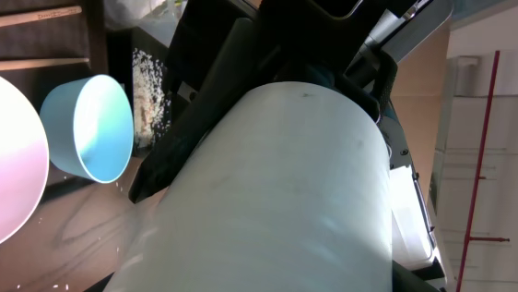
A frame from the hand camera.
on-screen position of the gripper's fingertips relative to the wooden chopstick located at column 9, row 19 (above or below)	below
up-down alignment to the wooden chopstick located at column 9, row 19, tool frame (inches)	2.9 up
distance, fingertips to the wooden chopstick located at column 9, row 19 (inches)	12.6
